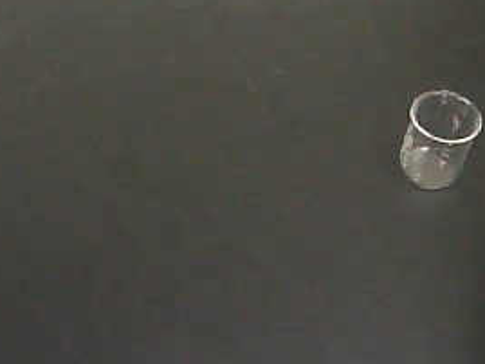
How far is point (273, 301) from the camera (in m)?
0.587
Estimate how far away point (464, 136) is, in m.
0.623
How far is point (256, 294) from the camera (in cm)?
58.9
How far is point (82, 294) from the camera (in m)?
0.589
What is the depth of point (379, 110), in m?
0.691
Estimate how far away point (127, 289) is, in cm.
59.4
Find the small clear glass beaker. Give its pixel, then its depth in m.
(440, 130), 0.634 m
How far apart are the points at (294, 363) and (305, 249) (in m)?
0.086
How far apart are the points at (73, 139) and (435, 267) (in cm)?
27.9
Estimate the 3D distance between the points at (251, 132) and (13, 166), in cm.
18.1
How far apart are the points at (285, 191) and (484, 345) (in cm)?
16.9
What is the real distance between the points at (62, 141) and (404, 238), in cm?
26.2
